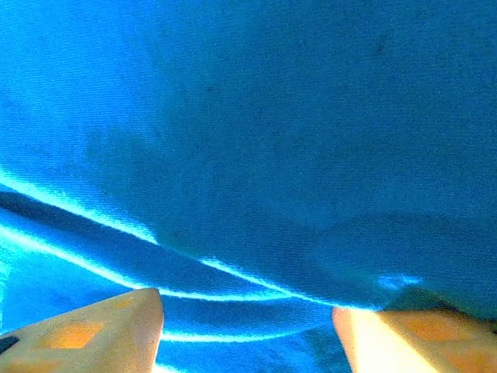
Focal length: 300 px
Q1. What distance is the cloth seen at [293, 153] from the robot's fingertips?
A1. Looks like 49 mm.

